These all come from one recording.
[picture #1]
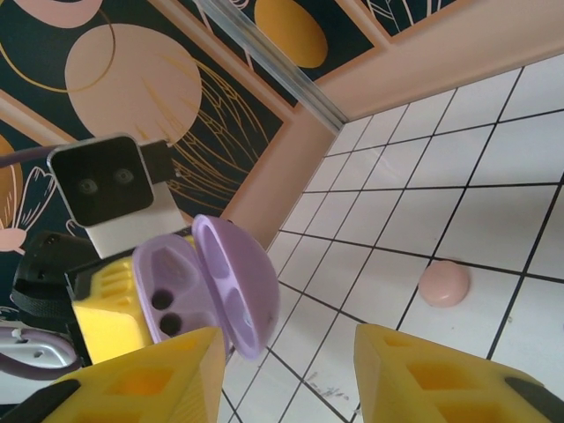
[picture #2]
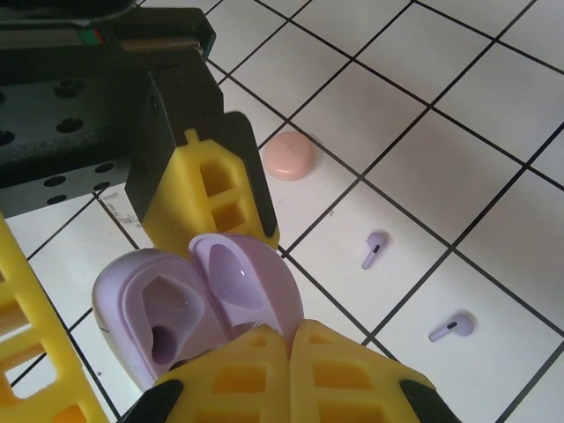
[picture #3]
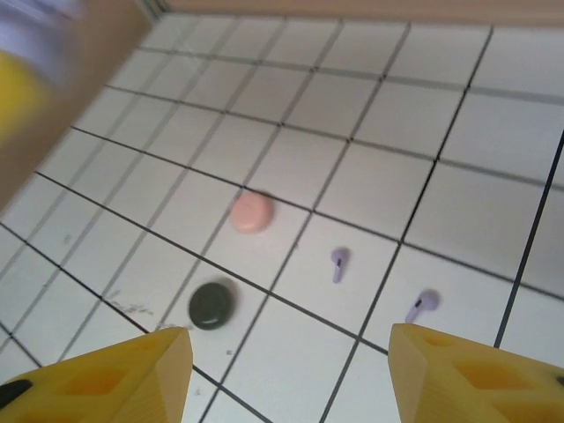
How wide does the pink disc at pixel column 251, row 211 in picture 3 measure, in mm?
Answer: It's about 49mm across.
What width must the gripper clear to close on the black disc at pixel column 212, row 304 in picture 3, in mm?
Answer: 49mm
